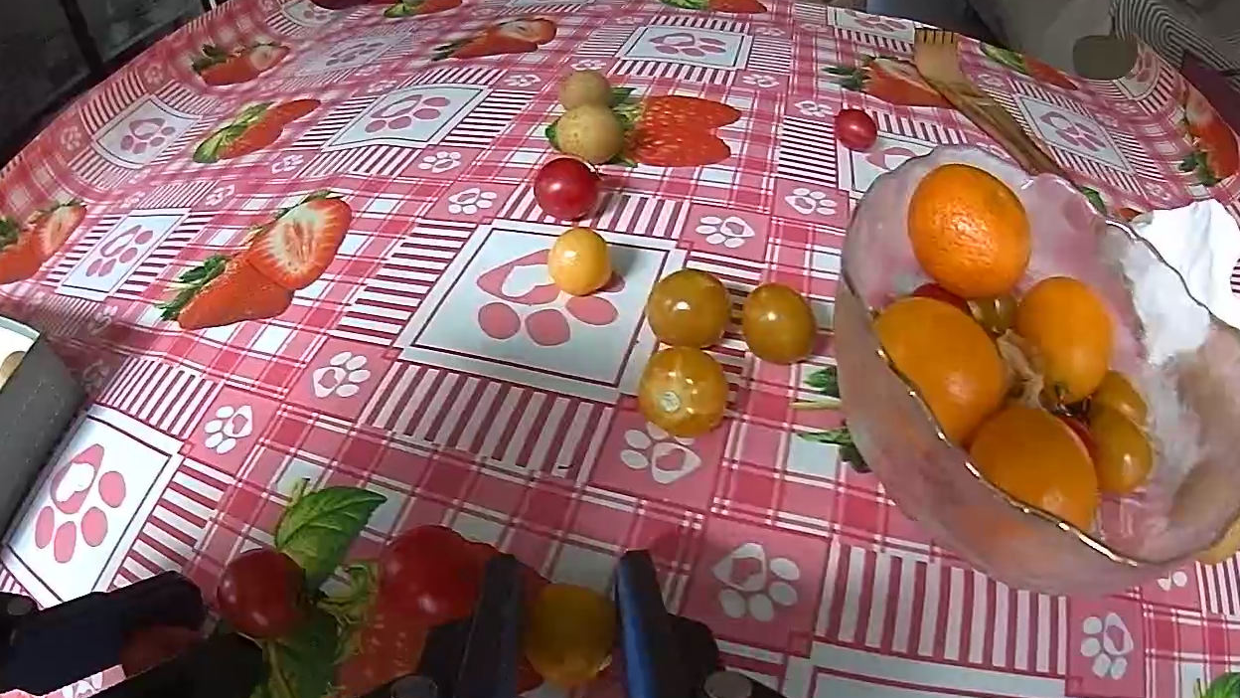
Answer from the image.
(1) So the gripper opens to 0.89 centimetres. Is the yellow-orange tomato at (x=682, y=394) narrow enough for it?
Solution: No.
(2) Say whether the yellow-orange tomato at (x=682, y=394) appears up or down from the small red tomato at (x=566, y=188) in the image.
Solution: Down.
